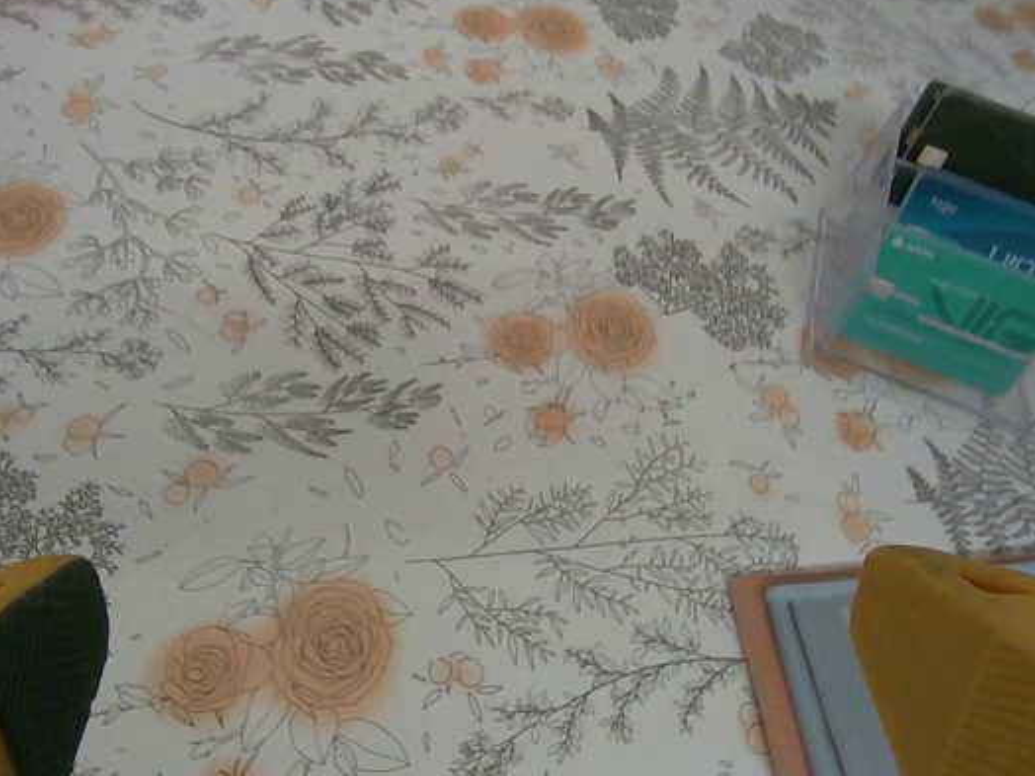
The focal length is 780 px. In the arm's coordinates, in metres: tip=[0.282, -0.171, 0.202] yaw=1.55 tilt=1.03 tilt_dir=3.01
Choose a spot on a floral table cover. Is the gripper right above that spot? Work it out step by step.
Floral table cover: pixel (324, 237)
Spot straight below the gripper: (375, 725)
Offset right in the picture: about -0.033 m
Offset up in the picture: about 0.192 m
Picture right, in the arm's axes = (cos(yaw), sin(yaw)) = (cos(1.55), sin(1.55)) = (0.021, 1.000)
Picture up, in the arm's axes = (-sin(yaw), cos(yaw)) = (-1.000, 0.021)
Move = offset right * picture right + offset up * picture up = -0.033 * (0.021, 1.000) + 0.192 * (-1.000, 0.021) = (-0.193, -0.029) m
Target = tip + move = (0.282, -0.171) + (-0.193, -0.029) = (0.089, -0.200) m
Length of the move = sqrt((-0.193)^2 + (-0.029)^2) = 0.195 m
Lined up (within 0.02 m)? 0.195 >= 0.02, so no
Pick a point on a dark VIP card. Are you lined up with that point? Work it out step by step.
Dark VIP card: pixel (962, 133)
Spot straight below the gripper: (375, 725)
Offset right in the picture: about 0.249 m
Offset up in the picture: about 0.231 m
Picture right, in the arm's axes = (cos(yaw), sin(yaw)) = (cos(1.55), sin(1.55)) = (0.021, 1.000)
Picture up, in the arm's axes = (-sin(yaw), cos(yaw)) = (-1.000, 0.021)
Move = offset right * picture right + offset up * picture up = 0.249 * (0.021, 1.000) + 0.231 * (-1.000, 0.021) = (-0.226, 0.254) m
Target = tip + move = (0.282, -0.171) + (-0.226, 0.254) = (0.056, 0.083) m
Length of the move = sqrt((-0.226)^2 + 0.254^2) = 0.340 m
Lined up (within 0.02 m)? 0.340 >= 0.02, so no
